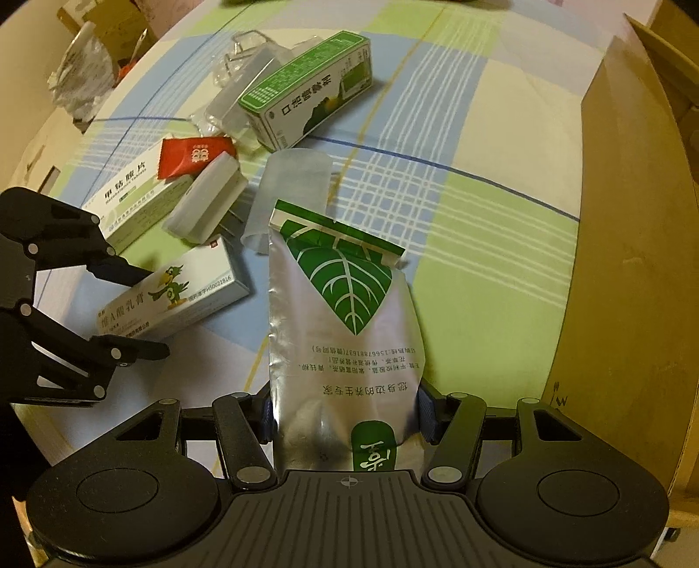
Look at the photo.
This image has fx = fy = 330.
nearest to cam (the spot at pixel <551, 205>|the spot at pixel <403, 26>): the spot at pixel <551, 205>
Euclidean distance the spot at pixel <217, 176> to the spot at pixel <509, 213>: 7.9 inches
how much farther the spot at pixel <509, 213> is than the spot at pixel <397, 498>: 6.1 inches
the spot at pixel <204, 227> depth (from camera): 7.3 inches
dist the spot at pixel <397, 498> to the spot at pixel <403, 26>: 16.4 inches
the spot at pixel <509, 174> ↔ the spot at pixel <551, 205> distance: 1.6 inches
